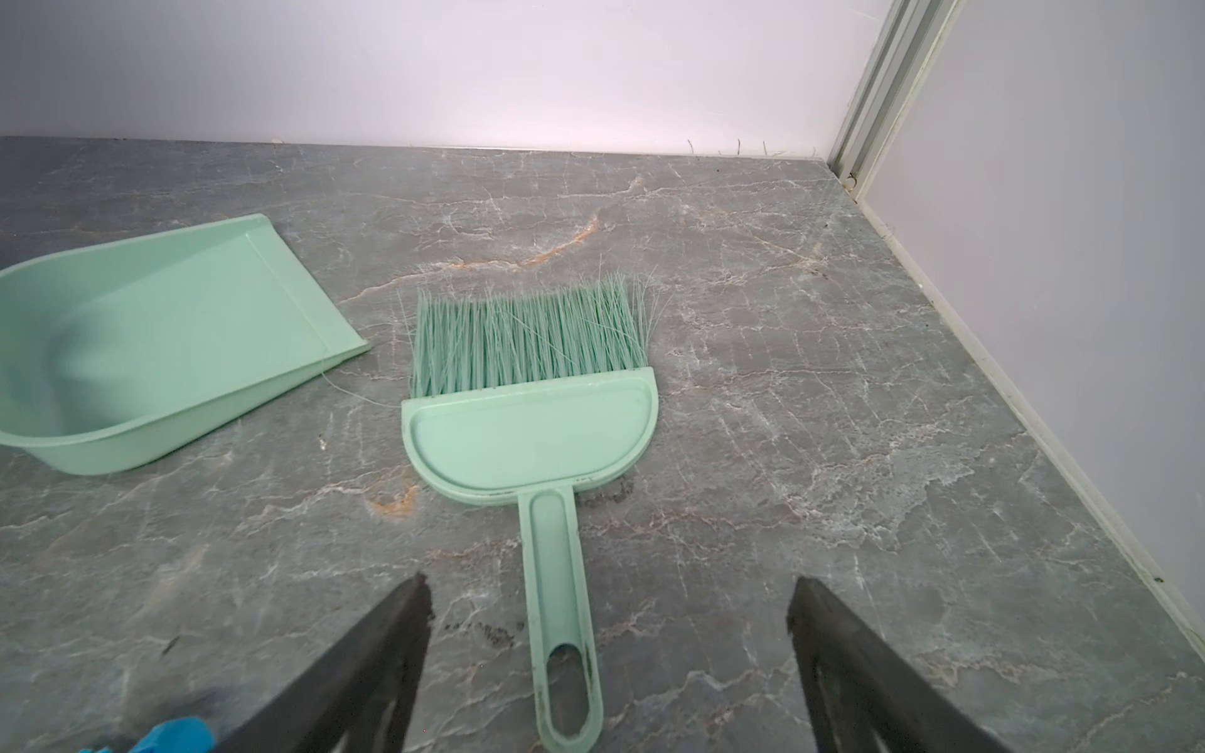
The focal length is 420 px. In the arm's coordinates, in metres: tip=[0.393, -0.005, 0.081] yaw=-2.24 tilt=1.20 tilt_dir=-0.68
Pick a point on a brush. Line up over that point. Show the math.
Brush: at (531, 424)
Going straight down, the gripper lands at: (599, 661)
Gap right in the picture ≈ -0.033 m
Gap up in the picture ≈ 0.087 m
Picture right, in the arm's axes = (cos(yaw), sin(yaw)) = (cos(-2.24), sin(-2.24)) = (-0.620, -0.784)
Picture up, in the arm's axes = (-sin(yaw), cos(yaw)) = (0.784, -0.620)
Move = gap right · picture right + gap up · picture up = -0.033 · (-0.620, -0.784) + 0.087 · (0.784, -0.620) = (0.089, -0.028) m
Target = tip + move = (0.393, -0.005) + (0.089, -0.028) = (0.482, -0.033) m
Distance to move = √(0.089² + (-0.028)²) = 0.093 m
Lined up to begin with (within 0.02 m)? 0.093 ≥ 0.02, so no
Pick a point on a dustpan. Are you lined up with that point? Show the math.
Dustpan: at (164, 339)
Going straight down, the gripper lands at: (599, 661)
Gap right in the picture ≈ -0.231 m
Gap up in the picture ≈ 0.133 m
Picture right, in the arm's axes = (cos(yaw), sin(yaw)) = (cos(-2.24), sin(-2.24)) = (-0.620, -0.784)
Picture up, in the arm's axes = (-sin(yaw), cos(yaw)) = (0.784, -0.620)
Move = gap right · picture right + gap up · picture up = -0.231 · (-0.620, -0.784) + 0.133 · (0.784, -0.620) = (0.247, 0.099) m
Target = tip + move = (0.393, -0.005) + (0.247, 0.099) = (0.640, 0.094) m
Distance to move = √(0.247² + 0.099²) = 0.266 m
Lined up (within 0.02 m)? 0.266 ≥ 0.02, so no
